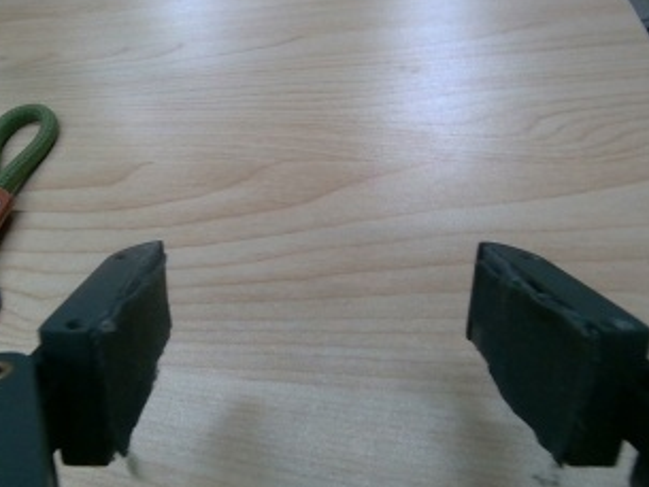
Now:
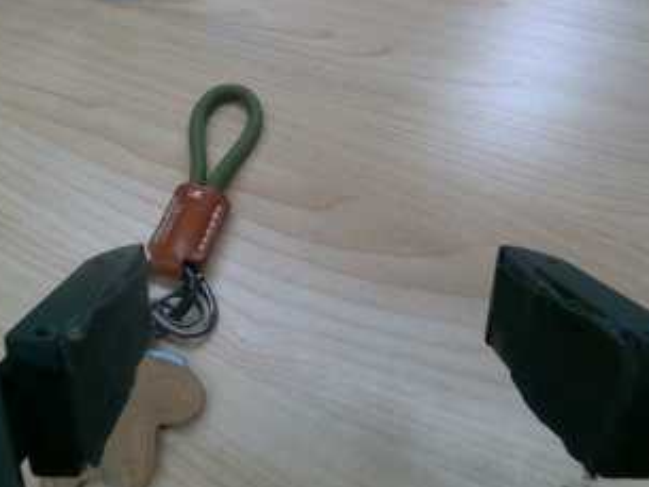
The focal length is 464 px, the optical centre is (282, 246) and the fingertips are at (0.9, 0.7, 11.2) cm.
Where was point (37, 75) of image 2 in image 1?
out of view
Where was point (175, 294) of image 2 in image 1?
out of view
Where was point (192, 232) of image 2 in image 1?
out of view
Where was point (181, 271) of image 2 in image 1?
out of view
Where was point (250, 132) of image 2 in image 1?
[42, 139]
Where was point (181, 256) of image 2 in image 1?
out of view
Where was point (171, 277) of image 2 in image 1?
out of view
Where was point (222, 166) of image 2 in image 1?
[5, 171]
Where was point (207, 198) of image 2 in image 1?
out of view
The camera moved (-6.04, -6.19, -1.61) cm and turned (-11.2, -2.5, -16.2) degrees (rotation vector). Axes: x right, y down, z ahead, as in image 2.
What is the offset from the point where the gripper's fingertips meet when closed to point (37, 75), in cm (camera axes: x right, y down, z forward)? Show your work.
Match in image 1: out of view, so can't triangulate
Estimated depth ≈ 24.1 cm
Right of the camera = (x - centre x) * depth / focal length = (37 - 282) * 24.1 / 464 = -12.7 cm
Down from the camera = (y - centre y) * depth / focal length = (75 - 246) * 24.1 / 464 = -8.9 cm
Offset = (right, down, depth) - fingertips = (-12.7, -8.9, 24.1) - (0.9, 0.7, 11.2) = (-13.6, -9.6, 12.9) cm
Between the fingers? no
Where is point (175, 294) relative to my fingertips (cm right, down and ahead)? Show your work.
Match in image 1: out of view, so can't triangulate
Estimated depth ≈ 16.8 cm
Right of the camera = (x - centre x) * depth / focal length = (175 - 282) * 16.8 / 464 = -3.9 cm
Down from the camera = (y - centre y) * depth / focal length = (294 - 246) * 16.8 / 464 = 1.7 cm
Offset = (right, down, depth) - fingertips = (-3.9, 1.7, 16.8) - (0.9, 0.7, 11.2) = (-4.8, 1.0, 5.6) cm
Between the fingers? no
